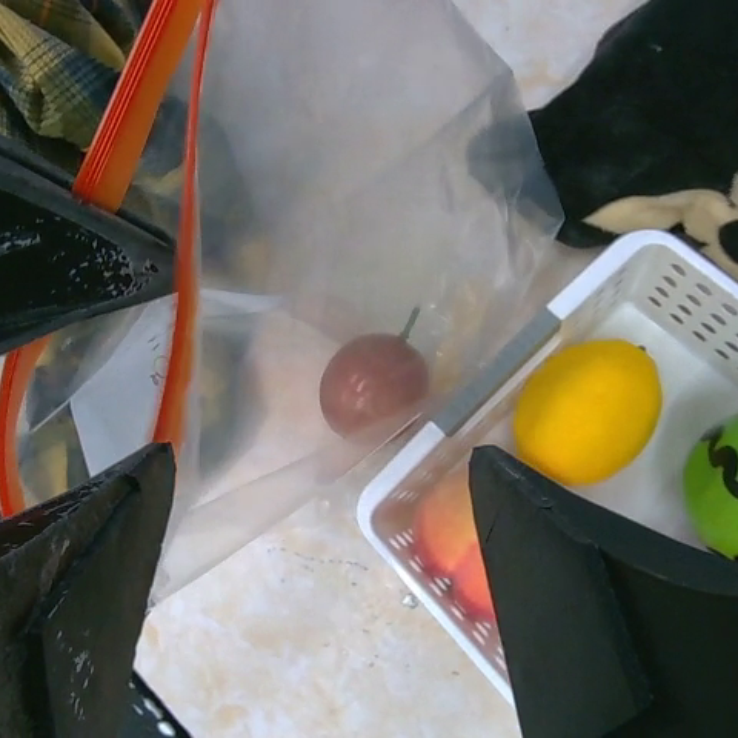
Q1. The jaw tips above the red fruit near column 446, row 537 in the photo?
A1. yes

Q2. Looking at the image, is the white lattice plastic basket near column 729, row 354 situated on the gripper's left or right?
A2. right

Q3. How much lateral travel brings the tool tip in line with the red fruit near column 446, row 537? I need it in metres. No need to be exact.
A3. right 0.06

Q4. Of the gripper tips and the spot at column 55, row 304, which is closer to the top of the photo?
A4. the spot at column 55, row 304

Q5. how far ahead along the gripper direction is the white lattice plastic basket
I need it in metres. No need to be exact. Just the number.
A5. 0.13

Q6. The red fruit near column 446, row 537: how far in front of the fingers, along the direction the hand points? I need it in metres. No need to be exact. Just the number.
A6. 0.05

